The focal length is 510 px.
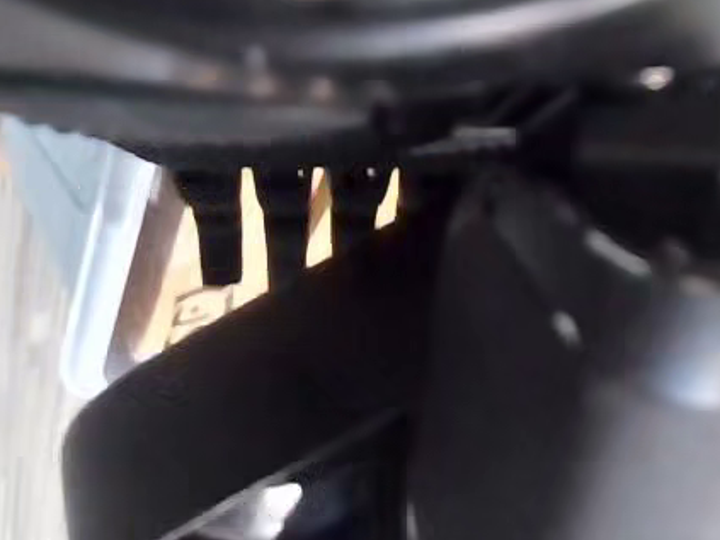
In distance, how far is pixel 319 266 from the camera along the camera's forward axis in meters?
0.10

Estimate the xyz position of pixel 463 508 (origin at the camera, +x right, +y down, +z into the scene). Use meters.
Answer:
(0.013, 0.030, 0.068)

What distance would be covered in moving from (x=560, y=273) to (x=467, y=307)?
0.046ft

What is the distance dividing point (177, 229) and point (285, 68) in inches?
15.06

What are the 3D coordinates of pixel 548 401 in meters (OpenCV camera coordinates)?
(0.019, 0.013, 0.054)

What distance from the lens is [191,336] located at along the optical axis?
0.313 feet

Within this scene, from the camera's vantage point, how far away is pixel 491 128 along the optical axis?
0.06m

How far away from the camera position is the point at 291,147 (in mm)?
64

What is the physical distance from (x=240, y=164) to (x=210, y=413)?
0.144 feet

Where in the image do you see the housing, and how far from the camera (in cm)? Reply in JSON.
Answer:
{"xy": [266, 389], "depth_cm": 8.8}

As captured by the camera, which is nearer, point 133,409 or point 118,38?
point 118,38

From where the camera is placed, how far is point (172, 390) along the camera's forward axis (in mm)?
90

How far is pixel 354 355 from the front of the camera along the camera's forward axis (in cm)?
8.9

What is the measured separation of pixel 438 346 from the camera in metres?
0.07

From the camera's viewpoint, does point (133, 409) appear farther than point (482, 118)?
Yes

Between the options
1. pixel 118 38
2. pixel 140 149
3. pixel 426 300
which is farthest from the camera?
pixel 426 300

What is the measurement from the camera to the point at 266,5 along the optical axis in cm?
4.4

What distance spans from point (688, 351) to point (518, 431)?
0.065ft
